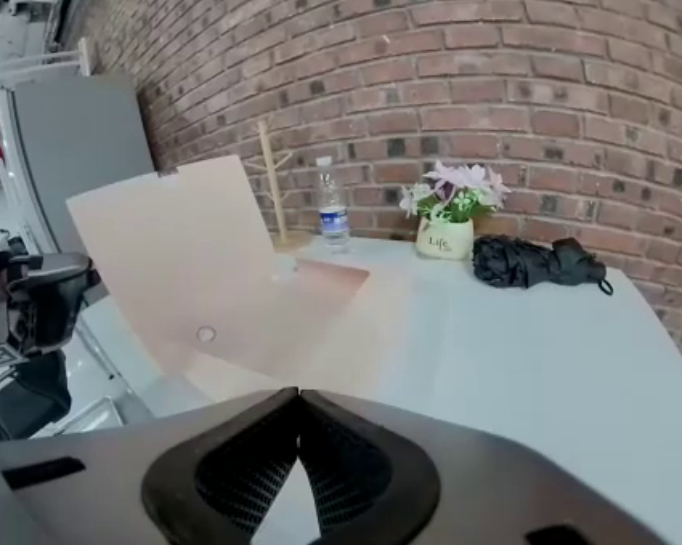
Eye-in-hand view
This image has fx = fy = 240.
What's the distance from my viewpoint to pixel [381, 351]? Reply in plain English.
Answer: Approximately 31.7 cm.
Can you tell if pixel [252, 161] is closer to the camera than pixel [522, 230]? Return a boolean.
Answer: False
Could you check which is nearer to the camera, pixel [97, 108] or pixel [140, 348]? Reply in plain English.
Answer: Pixel [140, 348] is closest.
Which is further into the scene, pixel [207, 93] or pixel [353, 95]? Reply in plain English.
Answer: It would be pixel [207, 93].
